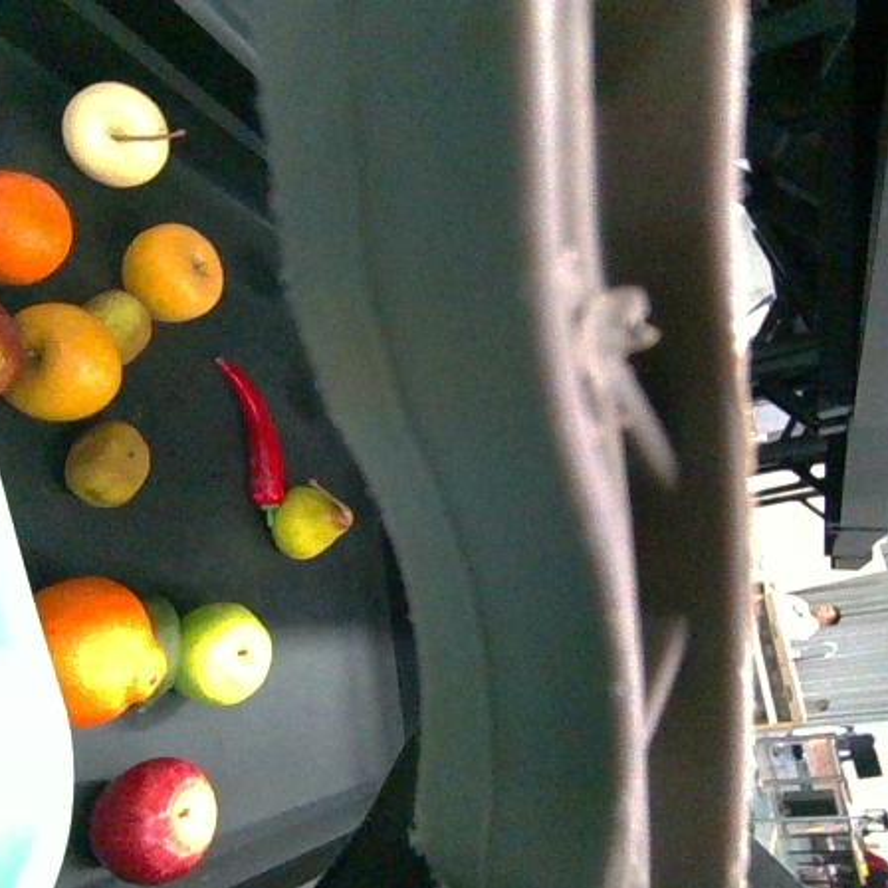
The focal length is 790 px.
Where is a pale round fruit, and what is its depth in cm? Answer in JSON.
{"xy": [119, 308], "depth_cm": 60.3}
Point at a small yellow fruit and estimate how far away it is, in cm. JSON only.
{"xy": [310, 520], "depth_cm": 75.7}
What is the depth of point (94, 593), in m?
0.493
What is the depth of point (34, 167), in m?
0.600
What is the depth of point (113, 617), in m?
0.490
